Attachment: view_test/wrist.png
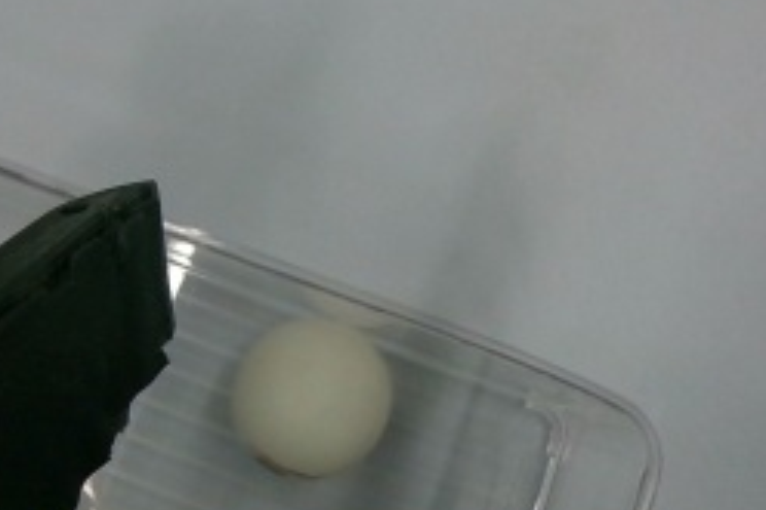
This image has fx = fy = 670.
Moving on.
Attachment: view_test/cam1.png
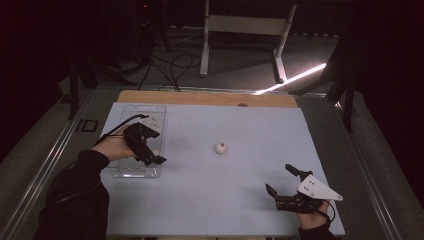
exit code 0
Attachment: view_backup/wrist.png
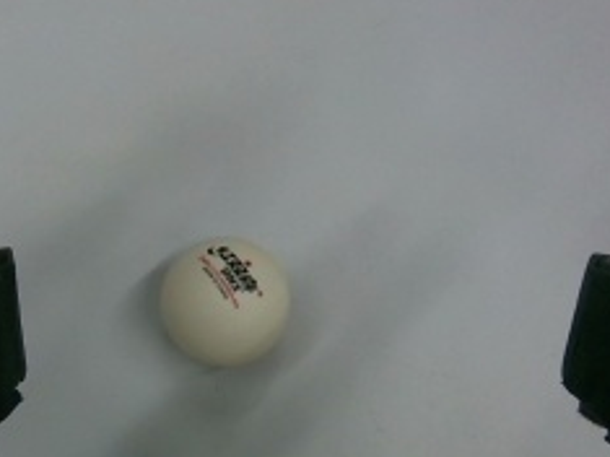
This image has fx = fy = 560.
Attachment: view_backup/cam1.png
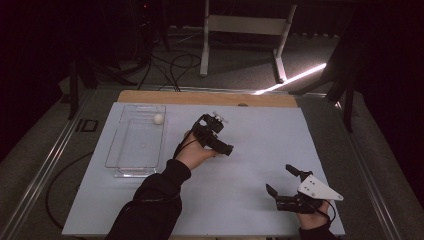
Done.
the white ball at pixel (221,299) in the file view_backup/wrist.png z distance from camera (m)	0.158
